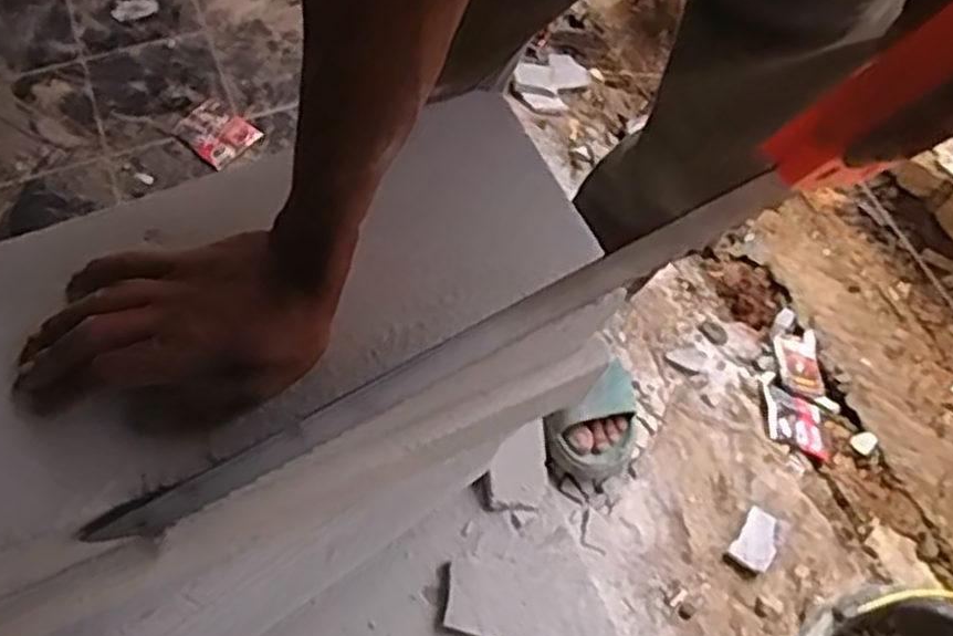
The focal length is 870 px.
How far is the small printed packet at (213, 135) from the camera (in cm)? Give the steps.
Edge pixels: (194, 108), (240, 157)
Real size: about 10.2 cm
Size in pixels = sqrt((240 - 194)^2 + (157 - 108)^2) = 67 px
Distance = focal length * real size / size in pixels = 870 * 10.2 / 67 = 132.4 cm
